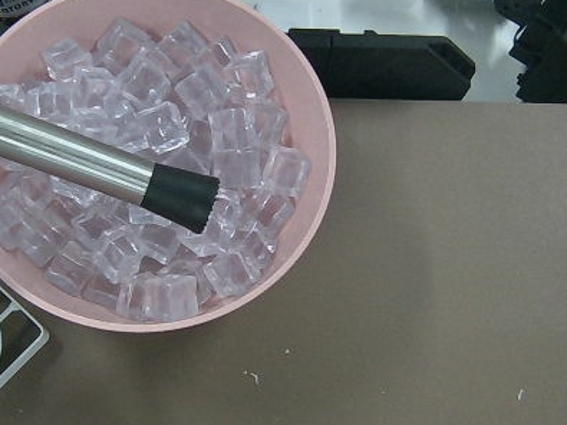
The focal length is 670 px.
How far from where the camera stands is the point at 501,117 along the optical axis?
0.480 metres

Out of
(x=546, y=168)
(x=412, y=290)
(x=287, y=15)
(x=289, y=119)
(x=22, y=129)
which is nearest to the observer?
(x=22, y=129)

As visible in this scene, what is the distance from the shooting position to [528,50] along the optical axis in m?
0.560

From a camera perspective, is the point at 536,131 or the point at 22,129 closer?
the point at 22,129

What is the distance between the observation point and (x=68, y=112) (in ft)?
1.197

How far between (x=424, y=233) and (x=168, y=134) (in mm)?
181

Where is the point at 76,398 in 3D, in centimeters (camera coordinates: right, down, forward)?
(-12.4, 11.2, 39.1)

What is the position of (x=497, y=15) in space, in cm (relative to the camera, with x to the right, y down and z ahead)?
(19.6, -18.1, 63.4)

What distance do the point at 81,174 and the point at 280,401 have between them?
0.594 feet

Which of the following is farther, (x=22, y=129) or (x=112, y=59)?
(x=112, y=59)

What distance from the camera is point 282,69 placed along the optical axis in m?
0.387

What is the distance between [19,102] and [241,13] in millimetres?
131

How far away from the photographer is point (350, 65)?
45.3 centimetres

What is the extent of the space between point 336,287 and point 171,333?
10.9cm

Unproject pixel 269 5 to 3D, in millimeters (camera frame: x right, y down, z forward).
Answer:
(-13, -188, 616)

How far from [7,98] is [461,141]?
29.5 cm

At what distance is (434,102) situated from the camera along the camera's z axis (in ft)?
1.573

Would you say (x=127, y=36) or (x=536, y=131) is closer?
(x=127, y=36)

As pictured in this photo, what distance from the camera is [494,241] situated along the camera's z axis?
44.9 cm

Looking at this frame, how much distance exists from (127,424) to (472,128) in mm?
303

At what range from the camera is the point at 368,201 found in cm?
45.1

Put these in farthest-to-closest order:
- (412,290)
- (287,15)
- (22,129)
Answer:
(287,15), (412,290), (22,129)

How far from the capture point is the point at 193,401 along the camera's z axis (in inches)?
15.63
